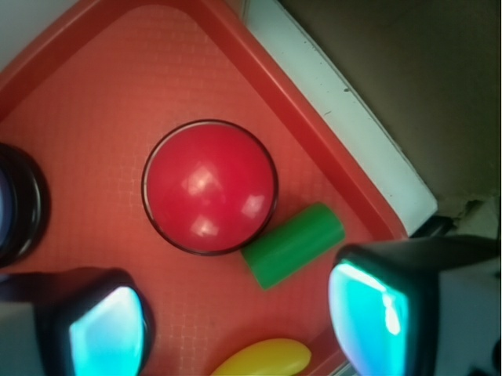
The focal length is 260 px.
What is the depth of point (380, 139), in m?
0.20
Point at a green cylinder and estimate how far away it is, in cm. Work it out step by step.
Position in the image: (292, 244)
Opposite edges: (252, 271), (337, 217)
Span in the image = sqrt((337 - 252)^2 + (271 - 217)^2) = 101 px
Actual span ≈ 6.3 cm
Depth = focal length * actual span / span in the image = 260 * 6.3 / 101 = 16.2 cm
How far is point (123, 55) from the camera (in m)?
0.17
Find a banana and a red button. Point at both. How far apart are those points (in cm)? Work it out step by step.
Banana: pixel (263, 359), depth ≈ 16.8 cm
Red button: pixel (209, 186), depth ≈ 14.2 cm
Gap across the image ≈ 11.9 cm
Depth gap = 16.8 - 14.2 = 2.6 cm
Straight-line distance = sqrt(gap across the image^2 + depth gap^2) = sqrt(11.9^2 + 2.6^2) = 12.2 cm
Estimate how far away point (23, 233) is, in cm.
15.9
